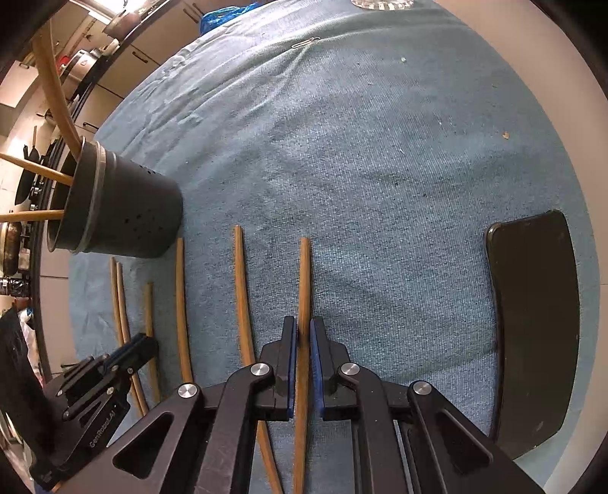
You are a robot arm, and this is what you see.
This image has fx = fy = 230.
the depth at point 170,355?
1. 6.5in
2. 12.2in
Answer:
1.
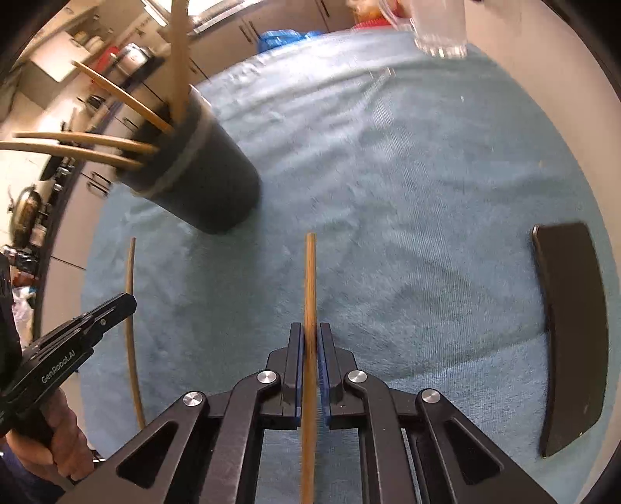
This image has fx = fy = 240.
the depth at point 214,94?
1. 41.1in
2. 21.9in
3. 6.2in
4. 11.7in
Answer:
4.
